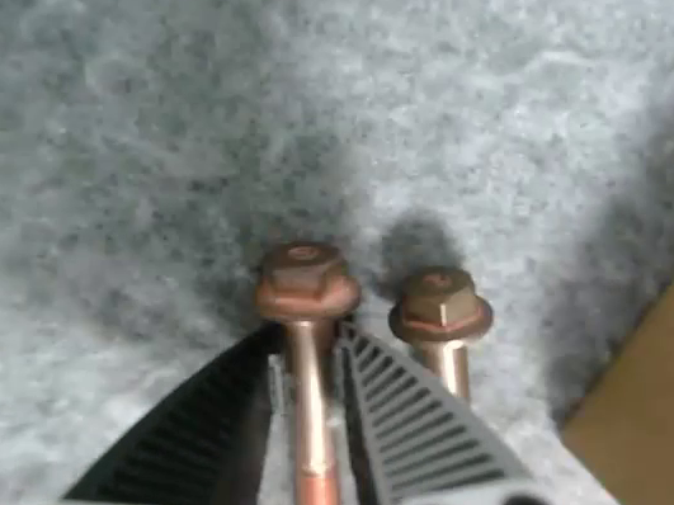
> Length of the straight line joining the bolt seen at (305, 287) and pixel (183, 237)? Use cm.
About 2.4 centimeters apart.
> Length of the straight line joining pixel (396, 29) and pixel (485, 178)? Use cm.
About 3.2 centimeters apart.
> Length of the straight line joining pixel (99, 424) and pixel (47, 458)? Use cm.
About 1.2 centimeters apart.
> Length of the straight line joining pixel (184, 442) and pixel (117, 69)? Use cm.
About 6.1 centimeters apart.
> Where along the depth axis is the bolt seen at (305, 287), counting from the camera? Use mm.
Its depth is about 97 millimeters.
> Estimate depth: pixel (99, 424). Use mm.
Roughly 108 millimeters.
